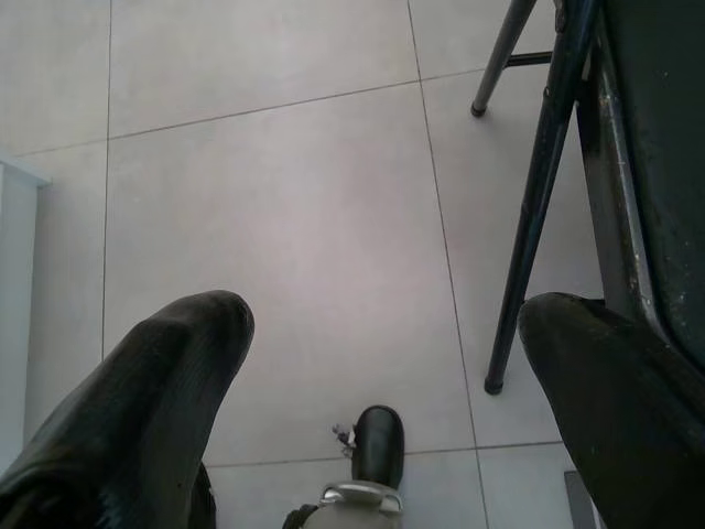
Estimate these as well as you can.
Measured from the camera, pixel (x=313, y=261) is 0.683 meters away.
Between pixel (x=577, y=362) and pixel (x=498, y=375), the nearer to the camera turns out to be pixel (x=577, y=362).
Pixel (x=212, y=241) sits 0.718 meters from the camera.
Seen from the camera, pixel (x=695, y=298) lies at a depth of 0.238 meters.
